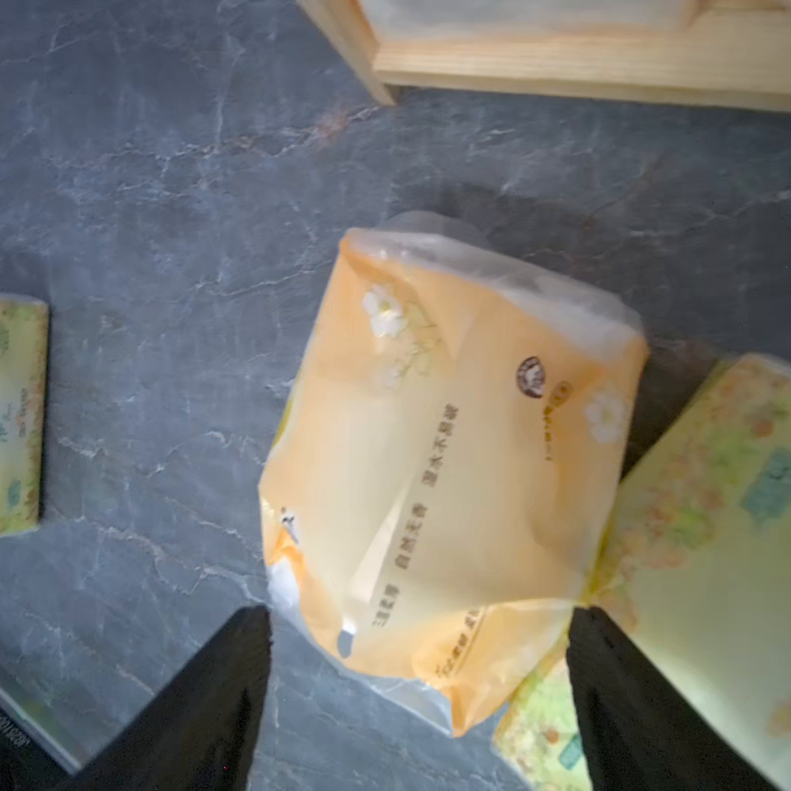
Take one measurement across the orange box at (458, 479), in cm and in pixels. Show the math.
Physical span ≈ 10.2 cm
Edge pixels: (282, 418), (607, 531)
Apparent span = √((607 − 282)² + (531 − 418)²) = 344 px
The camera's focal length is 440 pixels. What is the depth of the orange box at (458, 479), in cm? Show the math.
Depth = focal length × physical span / apparent span = 440 × 10.2 / 344 = 13.0 cm
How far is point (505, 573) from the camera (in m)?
0.118
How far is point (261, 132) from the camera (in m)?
0.196
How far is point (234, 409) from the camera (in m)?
0.207
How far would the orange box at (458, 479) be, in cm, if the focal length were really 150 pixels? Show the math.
Depth = focal length × physical span / apparent span = 150 × 10.2 / 344 = 4.4 cm
